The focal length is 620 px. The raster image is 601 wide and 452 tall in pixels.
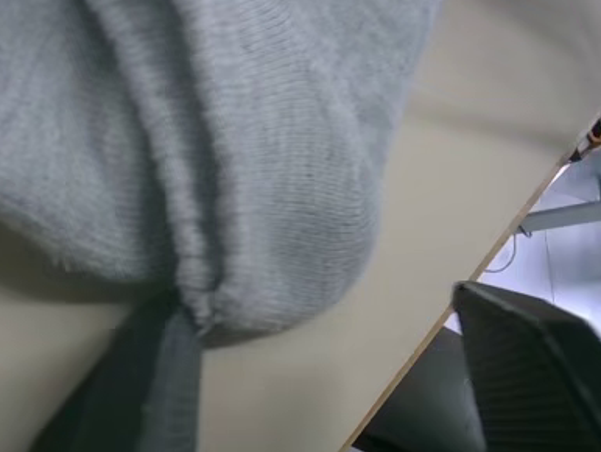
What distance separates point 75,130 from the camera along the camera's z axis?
7.8cm

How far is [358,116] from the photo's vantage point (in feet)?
0.382

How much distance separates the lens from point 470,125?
0.542 ft

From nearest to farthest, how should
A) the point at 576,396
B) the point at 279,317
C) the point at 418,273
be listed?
the point at 576,396
the point at 279,317
the point at 418,273

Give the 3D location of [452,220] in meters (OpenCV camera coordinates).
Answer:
(0.037, -0.001, 0.152)

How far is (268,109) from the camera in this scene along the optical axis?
0.297 ft

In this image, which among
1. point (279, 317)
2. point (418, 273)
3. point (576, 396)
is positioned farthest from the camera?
point (418, 273)

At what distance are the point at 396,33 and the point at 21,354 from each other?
9.4 centimetres

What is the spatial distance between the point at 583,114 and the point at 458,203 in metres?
0.086

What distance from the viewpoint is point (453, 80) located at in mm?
162

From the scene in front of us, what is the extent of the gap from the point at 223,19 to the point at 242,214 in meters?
0.027

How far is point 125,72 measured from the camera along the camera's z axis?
0.080m

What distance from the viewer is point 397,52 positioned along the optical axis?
0.129 m

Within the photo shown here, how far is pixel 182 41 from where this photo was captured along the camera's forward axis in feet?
0.270

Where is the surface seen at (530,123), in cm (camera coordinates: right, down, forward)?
(6.8, -3.0, 18.7)

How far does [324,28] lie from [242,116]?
0.035 metres

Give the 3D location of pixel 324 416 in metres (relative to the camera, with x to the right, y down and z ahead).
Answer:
(0.004, 0.035, 0.113)

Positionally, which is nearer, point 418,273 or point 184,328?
point 184,328

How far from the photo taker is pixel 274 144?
0.301 ft

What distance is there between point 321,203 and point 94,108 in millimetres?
39

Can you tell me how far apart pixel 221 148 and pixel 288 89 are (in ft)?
0.056

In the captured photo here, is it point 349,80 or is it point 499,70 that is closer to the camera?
point 349,80
